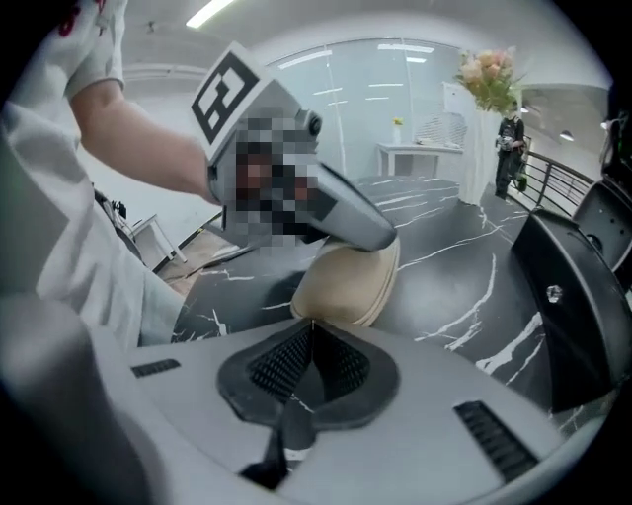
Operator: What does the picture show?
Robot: A wide-angle view from a gripper shows a person holding a grey handheld device over a beige object on a dark marble-patterned table.
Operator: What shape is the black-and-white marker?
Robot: Square
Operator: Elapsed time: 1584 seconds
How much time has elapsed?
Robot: The elapsed time is 1584 seconds.
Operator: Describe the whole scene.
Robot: A fisheye view shows a dark, white-veined marble-look table in a bright room, with a beige rounded object resting on it. A person in a light top holds a grey device with a black-and-white square marker near the object. A tall white vase of flowers stands on the table, and another person in dark clothes is in the background.
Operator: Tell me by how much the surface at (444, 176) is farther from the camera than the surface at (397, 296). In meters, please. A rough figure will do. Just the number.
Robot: 1.65
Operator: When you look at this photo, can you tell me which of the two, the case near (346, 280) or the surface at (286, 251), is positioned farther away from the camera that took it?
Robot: surface at (286, 251)
